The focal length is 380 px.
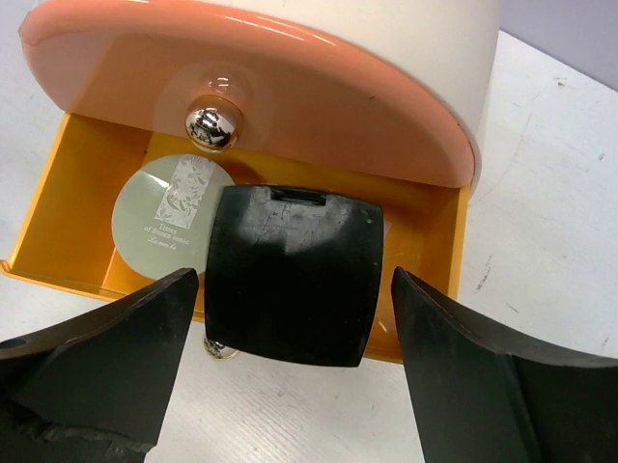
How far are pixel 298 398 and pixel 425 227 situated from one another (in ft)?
0.606

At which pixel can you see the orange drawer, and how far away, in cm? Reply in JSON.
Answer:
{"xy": [290, 87], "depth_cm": 13.0}

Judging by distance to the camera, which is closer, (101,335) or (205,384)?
(101,335)

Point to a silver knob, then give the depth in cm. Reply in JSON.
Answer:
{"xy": [210, 123], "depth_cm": 14.7}

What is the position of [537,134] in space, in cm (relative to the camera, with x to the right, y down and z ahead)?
(21.5, -9.7, 35.4)

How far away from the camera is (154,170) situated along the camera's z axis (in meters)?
0.220

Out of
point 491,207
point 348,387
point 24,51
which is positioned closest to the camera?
point 24,51

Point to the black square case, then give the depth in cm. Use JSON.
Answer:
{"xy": [293, 275], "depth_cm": 14.0}

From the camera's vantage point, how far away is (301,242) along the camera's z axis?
14.0 cm

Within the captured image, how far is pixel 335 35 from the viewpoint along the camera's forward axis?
113mm

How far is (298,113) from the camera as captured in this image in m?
0.143

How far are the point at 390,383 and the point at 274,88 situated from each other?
0.874 feet

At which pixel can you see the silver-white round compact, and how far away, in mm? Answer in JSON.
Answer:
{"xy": [172, 217], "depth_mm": 212}

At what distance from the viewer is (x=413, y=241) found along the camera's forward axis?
0.795 feet

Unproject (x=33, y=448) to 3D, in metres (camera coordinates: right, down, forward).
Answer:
(-0.049, 0.038, 0.067)

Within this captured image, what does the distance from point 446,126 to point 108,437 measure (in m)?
0.139

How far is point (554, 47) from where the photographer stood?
1.192ft

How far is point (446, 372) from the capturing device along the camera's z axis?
9.4 centimetres

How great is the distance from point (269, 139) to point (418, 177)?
0.070 meters

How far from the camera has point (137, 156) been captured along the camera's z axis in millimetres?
269

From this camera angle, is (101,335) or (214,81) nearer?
(101,335)
